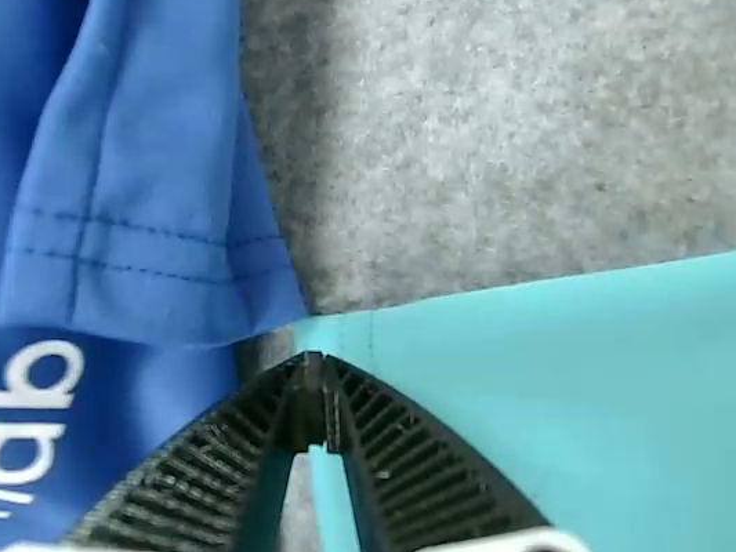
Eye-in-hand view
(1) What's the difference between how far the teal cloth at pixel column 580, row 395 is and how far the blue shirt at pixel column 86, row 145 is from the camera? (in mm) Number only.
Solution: 27
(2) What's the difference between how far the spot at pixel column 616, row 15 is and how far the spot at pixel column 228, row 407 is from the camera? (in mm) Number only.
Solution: 31
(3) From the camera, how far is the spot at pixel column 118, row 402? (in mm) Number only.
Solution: 126
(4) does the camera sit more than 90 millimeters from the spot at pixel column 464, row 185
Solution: yep
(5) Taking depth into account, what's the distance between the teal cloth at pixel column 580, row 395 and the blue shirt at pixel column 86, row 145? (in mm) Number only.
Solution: 98
